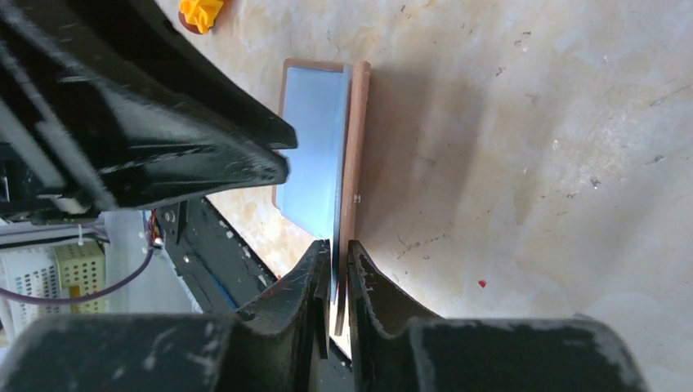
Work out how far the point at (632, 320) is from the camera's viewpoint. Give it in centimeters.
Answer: 11.7 centimeters
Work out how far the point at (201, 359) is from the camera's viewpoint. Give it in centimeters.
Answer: 3.2 centimeters
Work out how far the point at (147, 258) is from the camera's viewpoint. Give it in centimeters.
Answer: 47.5 centimeters
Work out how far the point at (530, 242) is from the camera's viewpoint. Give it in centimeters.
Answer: 13.8 centimeters
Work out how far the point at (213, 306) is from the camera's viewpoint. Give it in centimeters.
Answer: 35.2 centimeters
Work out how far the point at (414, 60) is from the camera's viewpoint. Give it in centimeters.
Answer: 16.8 centimeters
